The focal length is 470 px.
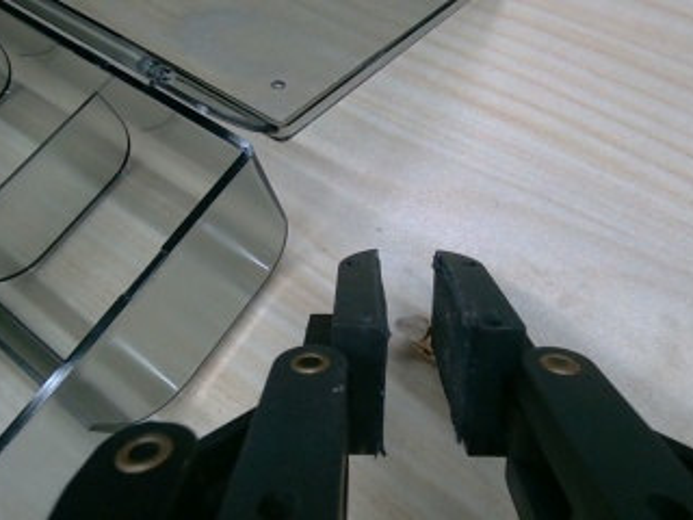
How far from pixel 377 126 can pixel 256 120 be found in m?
0.06

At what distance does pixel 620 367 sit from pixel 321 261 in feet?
0.26

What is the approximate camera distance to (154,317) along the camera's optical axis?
91 millimetres

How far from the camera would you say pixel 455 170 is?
0.438 ft

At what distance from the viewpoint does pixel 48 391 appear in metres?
0.08

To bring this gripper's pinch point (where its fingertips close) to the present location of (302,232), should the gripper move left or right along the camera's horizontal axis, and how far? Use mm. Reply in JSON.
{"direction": "left", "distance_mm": 26}

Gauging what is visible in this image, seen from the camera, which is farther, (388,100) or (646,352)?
(388,100)

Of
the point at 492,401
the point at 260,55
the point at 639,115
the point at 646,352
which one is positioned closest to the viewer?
the point at 492,401

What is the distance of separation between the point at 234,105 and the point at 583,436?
8.2 cm

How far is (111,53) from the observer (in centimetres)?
10.2

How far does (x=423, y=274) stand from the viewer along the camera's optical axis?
0.12 metres

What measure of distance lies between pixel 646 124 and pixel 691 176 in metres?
0.02

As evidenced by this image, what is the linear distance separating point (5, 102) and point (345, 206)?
12.4cm

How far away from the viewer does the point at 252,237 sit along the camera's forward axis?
106mm

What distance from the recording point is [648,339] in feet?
0.36

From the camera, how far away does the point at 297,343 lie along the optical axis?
12.1 cm

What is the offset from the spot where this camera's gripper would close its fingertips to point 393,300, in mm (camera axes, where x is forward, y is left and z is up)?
(11, 1, -4)

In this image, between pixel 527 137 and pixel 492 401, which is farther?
pixel 527 137

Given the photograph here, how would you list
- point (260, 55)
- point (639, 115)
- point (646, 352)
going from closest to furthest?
point (646, 352), point (639, 115), point (260, 55)

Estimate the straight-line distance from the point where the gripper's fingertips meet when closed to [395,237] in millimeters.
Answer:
21

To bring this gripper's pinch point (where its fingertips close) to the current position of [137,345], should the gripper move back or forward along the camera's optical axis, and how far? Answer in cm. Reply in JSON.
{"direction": "back", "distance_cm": 2.1}

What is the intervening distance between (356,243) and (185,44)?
0.10 m

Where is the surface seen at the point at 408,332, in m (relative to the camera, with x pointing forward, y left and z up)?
(0.118, -0.016, -0.018)

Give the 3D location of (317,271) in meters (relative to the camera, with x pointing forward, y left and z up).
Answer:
(0.128, 0.008, -0.003)

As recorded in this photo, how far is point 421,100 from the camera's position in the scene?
143 mm

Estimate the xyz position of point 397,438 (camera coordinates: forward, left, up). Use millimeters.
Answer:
(110, -12, -42)
